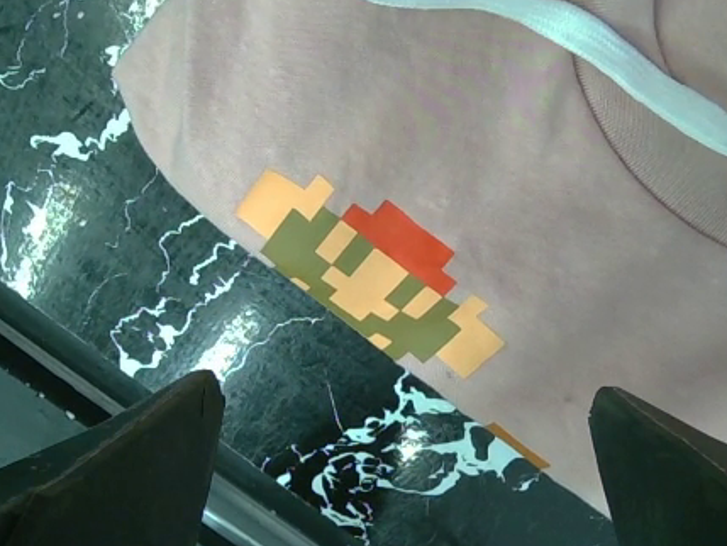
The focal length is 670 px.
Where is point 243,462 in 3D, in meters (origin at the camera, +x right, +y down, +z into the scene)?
(-0.055, 0.087, 0.304)

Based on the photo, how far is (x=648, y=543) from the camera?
0.358 feet

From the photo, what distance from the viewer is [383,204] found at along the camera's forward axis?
203 millimetres

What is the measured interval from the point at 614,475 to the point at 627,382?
0.306 feet

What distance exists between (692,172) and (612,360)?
0.213ft

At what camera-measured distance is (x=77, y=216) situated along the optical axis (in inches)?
10.24

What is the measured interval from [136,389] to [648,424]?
241mm

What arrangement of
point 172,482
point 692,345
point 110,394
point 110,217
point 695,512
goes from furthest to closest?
1. point 110,394
2. point 110,217
3. point 692,345
4. point 172,482
5. point 695,512

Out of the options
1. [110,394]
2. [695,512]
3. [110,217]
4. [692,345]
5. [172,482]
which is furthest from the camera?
[110,394]

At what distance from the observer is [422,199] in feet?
0.657

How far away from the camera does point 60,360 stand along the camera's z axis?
0.998 ft

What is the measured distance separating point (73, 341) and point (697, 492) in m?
0.266

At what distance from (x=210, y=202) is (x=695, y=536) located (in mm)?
167

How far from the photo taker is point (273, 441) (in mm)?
290

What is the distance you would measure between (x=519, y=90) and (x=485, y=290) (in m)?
0.062

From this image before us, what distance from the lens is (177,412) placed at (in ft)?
0.409

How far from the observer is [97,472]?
0.094m

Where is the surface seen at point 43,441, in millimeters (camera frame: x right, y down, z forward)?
(-154, 82, 325)

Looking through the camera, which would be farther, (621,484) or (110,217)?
(110,217)

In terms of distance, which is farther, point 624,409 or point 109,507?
point 624,409

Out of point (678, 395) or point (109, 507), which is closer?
point (109, 507)

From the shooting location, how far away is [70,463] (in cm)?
9.7

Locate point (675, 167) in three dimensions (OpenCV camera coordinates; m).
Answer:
(0.088, -0.030, 0.184)
